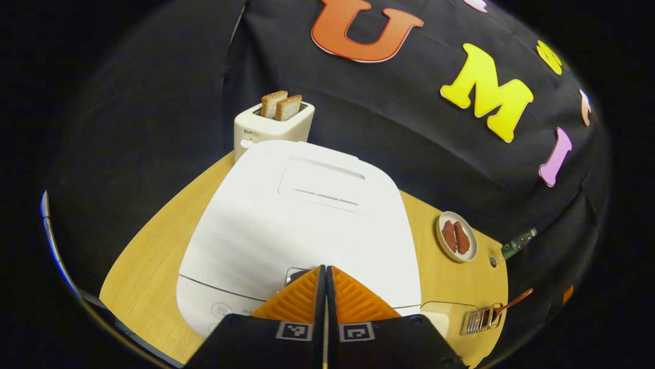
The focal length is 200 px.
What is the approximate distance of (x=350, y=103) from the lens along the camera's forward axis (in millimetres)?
514

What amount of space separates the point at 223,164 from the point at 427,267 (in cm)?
54.8

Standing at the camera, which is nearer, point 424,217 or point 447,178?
point 424,217

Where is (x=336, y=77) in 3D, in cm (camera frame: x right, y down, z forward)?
(2.3, -35.0, 47.0)

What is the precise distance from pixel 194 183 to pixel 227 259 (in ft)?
1.023

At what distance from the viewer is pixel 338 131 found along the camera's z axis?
577mm

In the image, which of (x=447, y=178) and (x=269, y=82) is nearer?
(x=269, y=82)

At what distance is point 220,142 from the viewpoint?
0.674 m

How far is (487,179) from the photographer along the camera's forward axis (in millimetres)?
538

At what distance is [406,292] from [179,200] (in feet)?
1.371

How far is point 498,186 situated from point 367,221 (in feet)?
2.344

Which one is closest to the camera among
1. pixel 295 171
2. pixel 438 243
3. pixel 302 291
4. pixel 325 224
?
pixel 302 291

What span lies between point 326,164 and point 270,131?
0.137 m

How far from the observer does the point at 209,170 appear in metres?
0.385

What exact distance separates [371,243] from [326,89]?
501 mm

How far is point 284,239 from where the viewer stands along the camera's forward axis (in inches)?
6.35

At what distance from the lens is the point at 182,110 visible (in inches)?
16.96

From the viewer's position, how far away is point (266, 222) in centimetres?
16.9

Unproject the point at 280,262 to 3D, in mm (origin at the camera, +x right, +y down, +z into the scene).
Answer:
(-39, 73, 143)

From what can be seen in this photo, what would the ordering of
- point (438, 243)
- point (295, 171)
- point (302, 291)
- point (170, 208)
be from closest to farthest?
point (302, 291)
point (295, 171)
point (170, 208)
point (438, 243)

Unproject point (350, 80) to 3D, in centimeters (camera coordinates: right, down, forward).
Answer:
(6.2, -33.7, 46.8)

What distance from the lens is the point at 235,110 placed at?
597 millimetres
